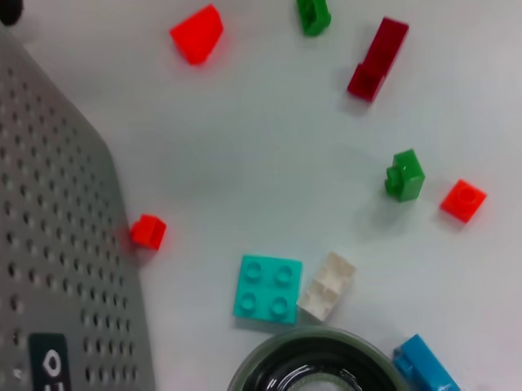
Operator: what is distance of the small red block at (148, 231) to the camera
Answer in a sentence.
Robot: The picture puts the small red block at (148, 231) at a depth of 25.7 centimetres.
Operator: From this photo, how wide is the teal block at (267, 295)? Answer in a sentence.
Robot: A grasp on the teal block at (267, 295) requires a jaw opening of about 3.0 centimetres.
Operator: depth from camera for the green block at (404, 181)
Answer in a sentence.
Robot: Looking through the camera, the green block at (404, 181) is about 22.9 centimetres away.
